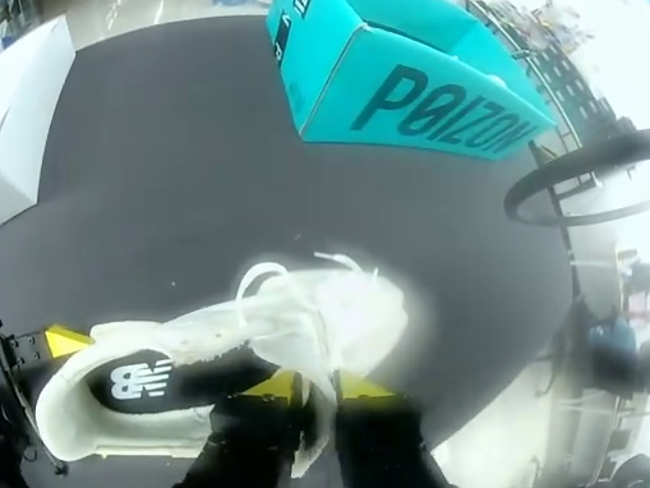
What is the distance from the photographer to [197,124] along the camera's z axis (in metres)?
0.250

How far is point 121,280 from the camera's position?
0.189 meters

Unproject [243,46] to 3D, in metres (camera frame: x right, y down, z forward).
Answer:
(-0.114, -0.289, 0.300)

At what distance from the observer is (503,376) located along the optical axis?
315mm

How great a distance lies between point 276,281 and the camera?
22.5 centimetres

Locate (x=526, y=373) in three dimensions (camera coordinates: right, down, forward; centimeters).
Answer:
(152.9, 92.0, 142.2)

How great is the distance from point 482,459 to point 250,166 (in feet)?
6.780

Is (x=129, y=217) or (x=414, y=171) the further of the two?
(x=414, y=171)

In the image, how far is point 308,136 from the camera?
0.915 ft

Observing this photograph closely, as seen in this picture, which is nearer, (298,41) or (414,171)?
(298,41)

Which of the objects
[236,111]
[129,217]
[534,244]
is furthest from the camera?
[534,244]

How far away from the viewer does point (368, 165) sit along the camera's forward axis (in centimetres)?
30.8

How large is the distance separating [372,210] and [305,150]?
0.322ft

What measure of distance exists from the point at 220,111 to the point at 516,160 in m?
0.592

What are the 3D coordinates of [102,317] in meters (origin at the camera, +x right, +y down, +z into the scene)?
(-0.198, 0.060, 0.173)

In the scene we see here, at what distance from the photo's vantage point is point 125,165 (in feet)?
0.697

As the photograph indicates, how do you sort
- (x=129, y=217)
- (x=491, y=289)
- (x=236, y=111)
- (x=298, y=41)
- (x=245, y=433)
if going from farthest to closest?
(x=491, y=289)
(x=236, y=111)
(x=298, y=41)
(x=129, y=217)
(x=245, y=433)

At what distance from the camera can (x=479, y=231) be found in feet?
1.166

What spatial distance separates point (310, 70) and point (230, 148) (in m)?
0.113

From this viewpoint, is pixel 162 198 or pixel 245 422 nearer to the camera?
pixel 245 422

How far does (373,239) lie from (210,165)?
18.5 cm

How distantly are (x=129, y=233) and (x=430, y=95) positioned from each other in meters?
0.322

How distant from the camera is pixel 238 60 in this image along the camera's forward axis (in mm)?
290
